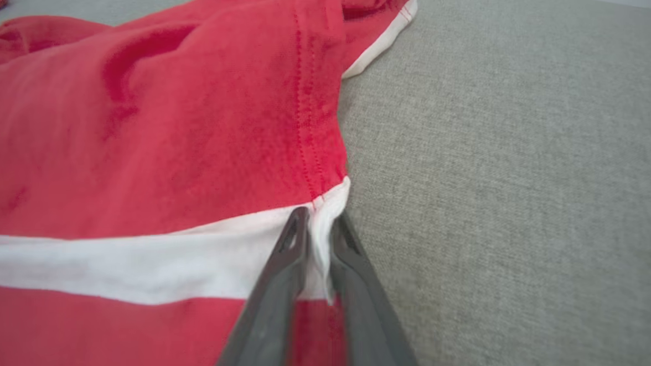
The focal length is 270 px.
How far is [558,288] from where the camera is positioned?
0.279 feet

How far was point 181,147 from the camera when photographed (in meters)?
0.10

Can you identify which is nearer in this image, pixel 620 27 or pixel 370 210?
pixel 370 210

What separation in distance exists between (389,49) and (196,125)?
0.414 feet

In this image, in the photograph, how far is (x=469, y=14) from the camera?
0.20 m

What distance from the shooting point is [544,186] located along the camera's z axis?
4.23 inches

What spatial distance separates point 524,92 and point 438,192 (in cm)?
8.1

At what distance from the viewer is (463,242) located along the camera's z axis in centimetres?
9.7

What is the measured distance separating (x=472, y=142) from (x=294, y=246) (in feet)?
0.31

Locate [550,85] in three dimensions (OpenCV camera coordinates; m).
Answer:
(0.118, -0.051, 0.142)

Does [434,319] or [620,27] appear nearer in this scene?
[434,319]

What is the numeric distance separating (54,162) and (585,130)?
235 mm

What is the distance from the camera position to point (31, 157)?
0.11 meters

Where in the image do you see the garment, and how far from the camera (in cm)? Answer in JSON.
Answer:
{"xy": [140, 153], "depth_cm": 10.6}

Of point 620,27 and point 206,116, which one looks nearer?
point 206,116

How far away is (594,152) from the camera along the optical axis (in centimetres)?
11.5

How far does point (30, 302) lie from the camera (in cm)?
9.2

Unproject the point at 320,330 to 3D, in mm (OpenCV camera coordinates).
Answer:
(-2, 45, 79)
